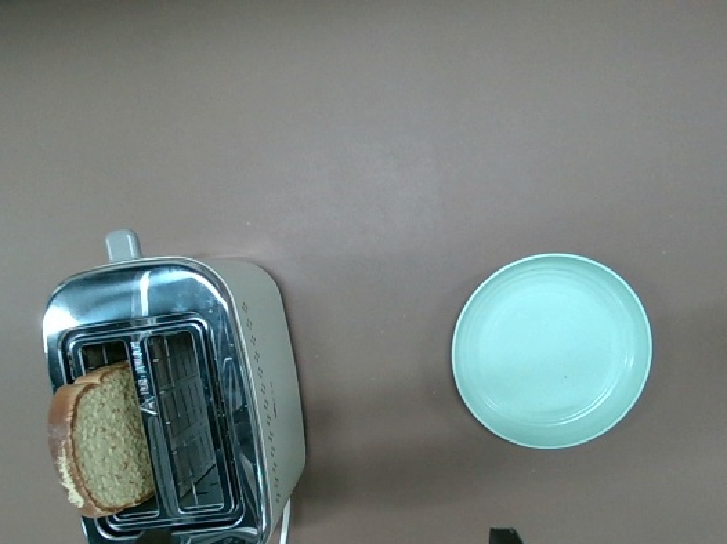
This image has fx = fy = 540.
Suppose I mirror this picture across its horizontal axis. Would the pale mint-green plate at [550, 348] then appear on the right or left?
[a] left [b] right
[b]
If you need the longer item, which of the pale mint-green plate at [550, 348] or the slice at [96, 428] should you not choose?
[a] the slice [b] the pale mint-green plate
[a]
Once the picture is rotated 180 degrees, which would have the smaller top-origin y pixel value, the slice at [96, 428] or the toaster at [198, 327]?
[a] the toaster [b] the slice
[b]
